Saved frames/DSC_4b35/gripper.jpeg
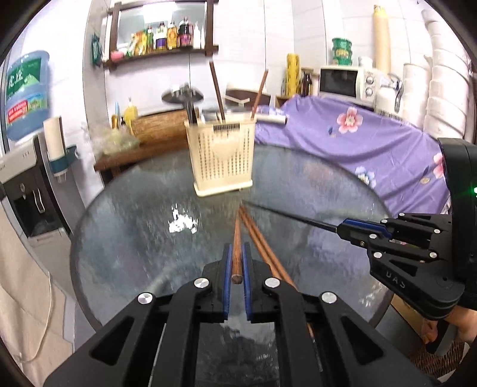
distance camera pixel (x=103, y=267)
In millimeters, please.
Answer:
225 millimeters.
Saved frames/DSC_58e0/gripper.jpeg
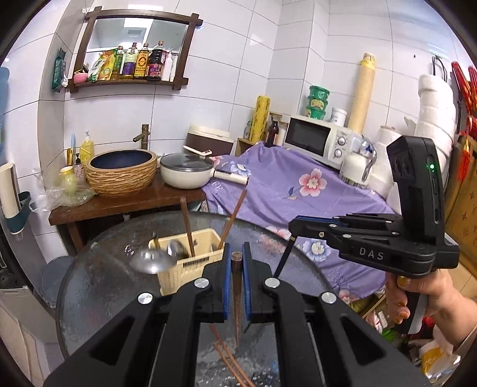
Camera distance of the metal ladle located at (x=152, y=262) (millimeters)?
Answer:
198 millimeters.
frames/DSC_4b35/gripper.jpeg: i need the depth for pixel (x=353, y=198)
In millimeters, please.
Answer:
389 millimeters.
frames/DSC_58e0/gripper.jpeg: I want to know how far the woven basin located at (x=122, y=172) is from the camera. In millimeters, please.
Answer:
643 millimeters.
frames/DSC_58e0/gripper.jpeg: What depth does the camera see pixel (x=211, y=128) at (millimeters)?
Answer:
1069 millimeters.
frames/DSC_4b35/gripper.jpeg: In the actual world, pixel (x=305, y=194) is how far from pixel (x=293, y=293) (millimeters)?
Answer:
369 millimeters.
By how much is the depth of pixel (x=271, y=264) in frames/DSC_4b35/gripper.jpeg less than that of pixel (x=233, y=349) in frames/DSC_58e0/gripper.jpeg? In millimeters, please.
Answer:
46 millimeters.
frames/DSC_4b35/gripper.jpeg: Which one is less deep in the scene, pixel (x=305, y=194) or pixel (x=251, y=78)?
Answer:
Pixel (x=305, y=194).
